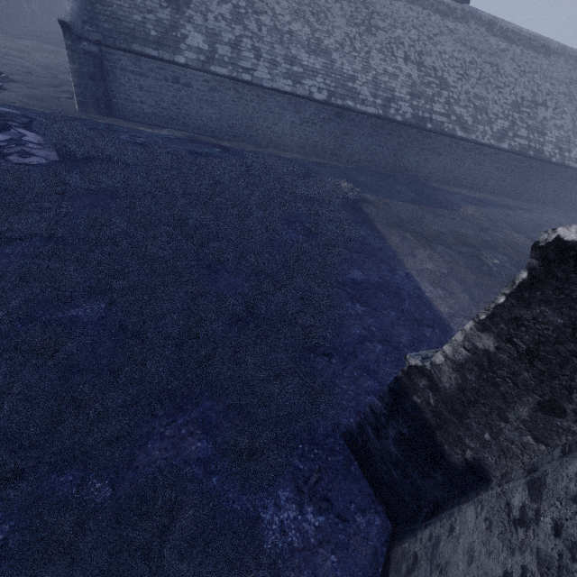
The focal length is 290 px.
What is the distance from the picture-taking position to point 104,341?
5.12 m

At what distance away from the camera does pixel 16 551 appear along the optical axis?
2.93m

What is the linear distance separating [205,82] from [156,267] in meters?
12.1

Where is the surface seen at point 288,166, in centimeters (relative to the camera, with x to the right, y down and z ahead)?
(-2, -587, 1386)

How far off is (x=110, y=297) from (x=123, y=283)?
0.37m

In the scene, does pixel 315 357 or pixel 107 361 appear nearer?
pixel 107 361

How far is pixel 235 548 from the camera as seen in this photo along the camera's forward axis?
3211mm

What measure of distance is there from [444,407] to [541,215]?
2336 cm

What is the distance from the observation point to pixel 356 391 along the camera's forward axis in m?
5.55

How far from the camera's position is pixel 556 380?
2.21 meters

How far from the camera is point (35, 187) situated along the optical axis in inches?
293

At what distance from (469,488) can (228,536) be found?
8.91 ft

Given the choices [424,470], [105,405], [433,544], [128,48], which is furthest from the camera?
[128,48]

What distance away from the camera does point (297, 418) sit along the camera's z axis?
488 cm

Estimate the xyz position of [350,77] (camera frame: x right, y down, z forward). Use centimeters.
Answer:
(332, -1136, 1551)

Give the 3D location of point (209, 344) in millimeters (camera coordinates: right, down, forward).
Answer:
(-1401, 1001, 5125)

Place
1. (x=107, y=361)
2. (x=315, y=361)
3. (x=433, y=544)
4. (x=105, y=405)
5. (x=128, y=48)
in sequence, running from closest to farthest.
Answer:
(x=433, y=544) < (x=105, y=405) < (x=107, y=361) < (x=315, y=361) < (x=128, y=48)

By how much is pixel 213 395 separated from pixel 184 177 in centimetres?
796

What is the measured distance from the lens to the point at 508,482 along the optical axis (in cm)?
251

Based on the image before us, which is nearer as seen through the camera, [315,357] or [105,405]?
[105,405]

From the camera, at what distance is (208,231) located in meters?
8.35

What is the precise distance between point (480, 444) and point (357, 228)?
8.43 m

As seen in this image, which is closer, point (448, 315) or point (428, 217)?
point (448, 315)
